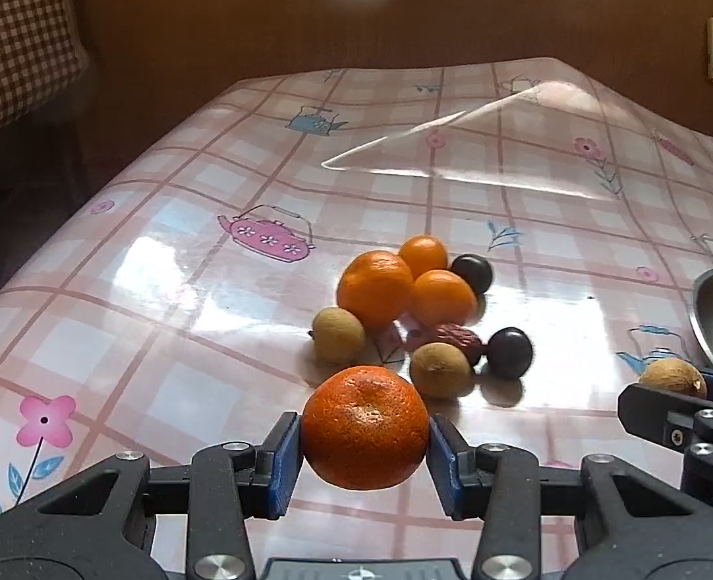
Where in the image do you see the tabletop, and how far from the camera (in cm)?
(147, 300), 22.1 cm

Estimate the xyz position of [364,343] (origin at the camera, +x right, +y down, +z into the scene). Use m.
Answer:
(0.003, 0.023, 0.211)

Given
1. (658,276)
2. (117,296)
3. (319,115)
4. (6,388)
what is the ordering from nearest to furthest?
(6,388) → (117,296) → (658,276) → (319,115)

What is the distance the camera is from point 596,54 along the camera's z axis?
2.447 ft

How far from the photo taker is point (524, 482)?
3.32 inches

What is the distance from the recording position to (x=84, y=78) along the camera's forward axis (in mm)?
893

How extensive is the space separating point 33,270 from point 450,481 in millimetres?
223

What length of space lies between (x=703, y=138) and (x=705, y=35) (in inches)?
18.55

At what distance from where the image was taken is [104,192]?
11.05 inches

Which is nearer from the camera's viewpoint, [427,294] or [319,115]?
[427,294]

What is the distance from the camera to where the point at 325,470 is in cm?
12.1

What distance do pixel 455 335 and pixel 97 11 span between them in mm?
1033

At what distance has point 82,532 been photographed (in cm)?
6.1

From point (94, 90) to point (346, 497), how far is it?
107.5 cm

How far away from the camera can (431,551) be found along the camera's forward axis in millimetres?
136

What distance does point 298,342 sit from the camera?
0.695ft

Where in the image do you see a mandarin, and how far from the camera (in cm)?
[365, 427], 11.8 cm

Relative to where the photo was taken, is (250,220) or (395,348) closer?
(395,348)

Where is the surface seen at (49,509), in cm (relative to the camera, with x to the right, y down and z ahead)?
(-5.5, 3.8, 6.8)
